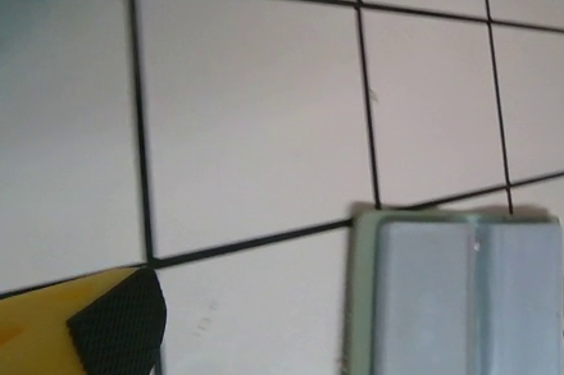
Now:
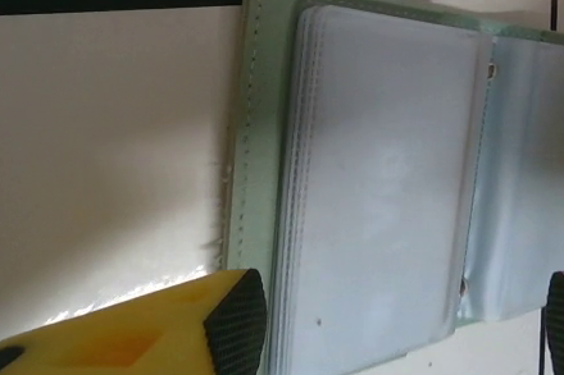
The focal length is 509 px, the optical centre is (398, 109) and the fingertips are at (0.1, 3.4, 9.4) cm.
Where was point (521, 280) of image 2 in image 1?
out of view
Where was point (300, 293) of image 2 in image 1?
out of view
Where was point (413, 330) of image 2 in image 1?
out of view
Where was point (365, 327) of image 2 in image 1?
out of view
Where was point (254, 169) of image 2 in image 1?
[361, 316]
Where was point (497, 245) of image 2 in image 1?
[494, 356]
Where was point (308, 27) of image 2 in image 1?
[383, 236]
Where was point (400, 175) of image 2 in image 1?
[434, 313]
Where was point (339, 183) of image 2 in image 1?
[402, 320]
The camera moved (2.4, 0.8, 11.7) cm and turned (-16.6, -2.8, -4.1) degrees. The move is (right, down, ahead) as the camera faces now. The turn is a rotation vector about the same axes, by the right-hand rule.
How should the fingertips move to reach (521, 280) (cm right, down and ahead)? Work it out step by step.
Match in image 1: out of view, so can't triangulate
Estimated depth ≈ 17.5 cm
Right of the camera = (x − centre x) × depth ÷ focal length = (521 − 398) × 17.5 ÷ 509 = 4.2 cm
Down from the camera = (y − centre y) × depth ÷ focal length = (280 − 109) × 17.5 ÷ 509 = 5.9 cm
Offset = (right, down, depth) − fingertips = (4.2, 5.9, 17.5) − (0.1, 3.4, 9.4) = (4.1, 2.5, 8.1) cm
If I closed now, would that point be between the fingertips? no
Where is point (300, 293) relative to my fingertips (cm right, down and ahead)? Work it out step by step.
Match in image 1: out of view, so can't triangulate
Estimated depth ≈ 12.2 cm
Right of the camera = (x − centre x) × depth ÷ focal length = (300 − 398) × 12.2 ÷ 509 = -2.3 cm
Down from the camera = (y − centre y) × depth ÷ focal length = (293 − 109) × 12.2 ÷ 509 = 4.4 cm
Offset = (right, down, depth) − fingertips = (-2.3, 4.4, 12.2) − (0.1, 3.4, 9.4) = (-2.4, 1.0, 2.8) cm
If I closed now, would that point be between the fingertips? no
